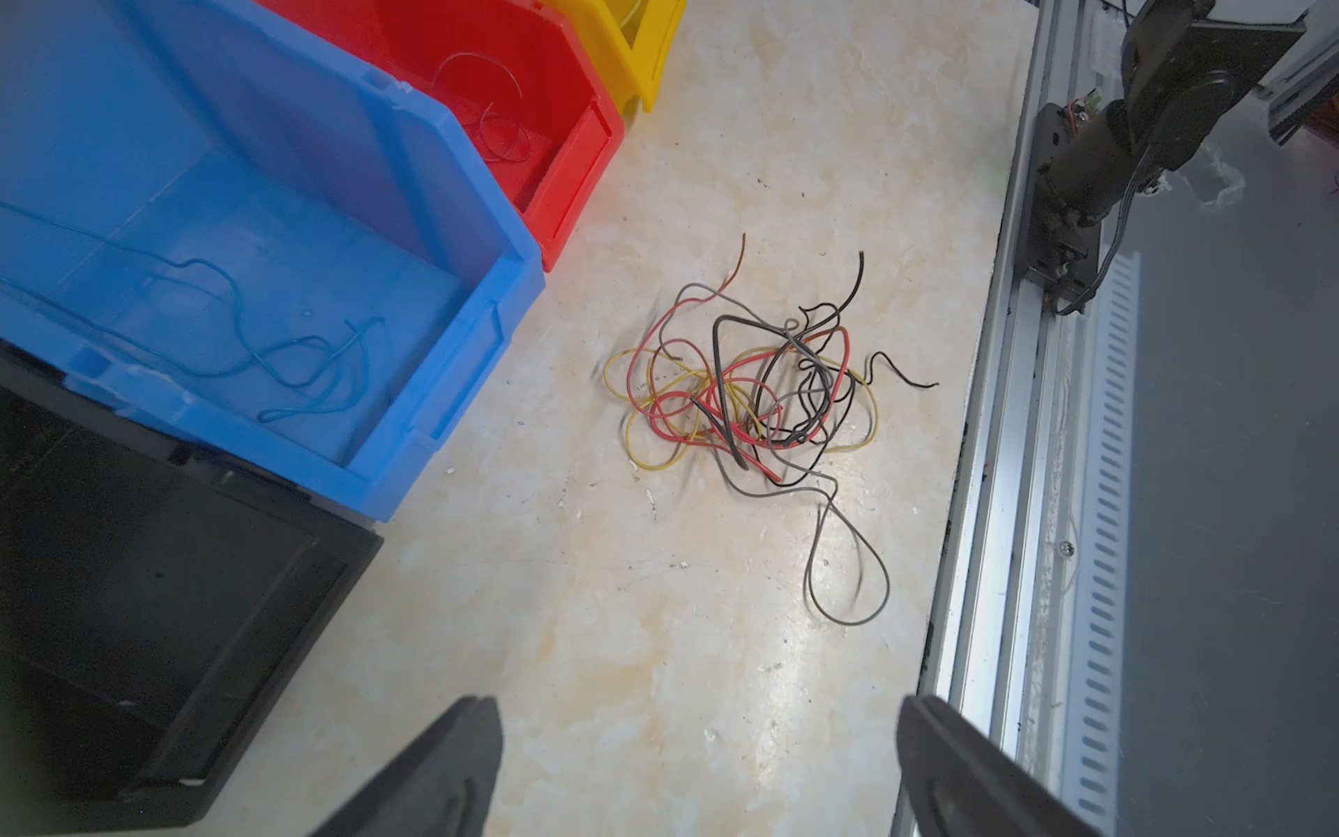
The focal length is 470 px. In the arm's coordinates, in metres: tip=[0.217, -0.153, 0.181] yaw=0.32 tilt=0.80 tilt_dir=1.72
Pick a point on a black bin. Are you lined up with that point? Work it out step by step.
Black bin: at (183, 580)
Where the gripper would land if lowered straight down: (633, 646)
Gap right in the picture ~ -0.216 m
Gap up in the picture ~ 0.031 m
Picture right, in the arm's axes = (cos(yaw), sin(yaw)) = (cos(0.32), sin(0.32)) = (0.949, 0.315)
Picture up, in the arm's axes = (-sin(yaw), cos(yaw)) = (-0.315, 0.949)
Move = gap right * picture right + gap up * picture up = -0.216 * (0.949, 0.315) + 0.031 * (-0.315, 0.949) = (-0.215, -0.039) m
Target = tip + move = (0.217, -0.153) + (-0.215, -0.039) = (0.002, -0.192) m
Length of the move = sqrt((-0.215)**2 + (-0.039)**2) = 0.219 m
Lined up (within 0.02 m)? 0.219 >= 0.02, so no
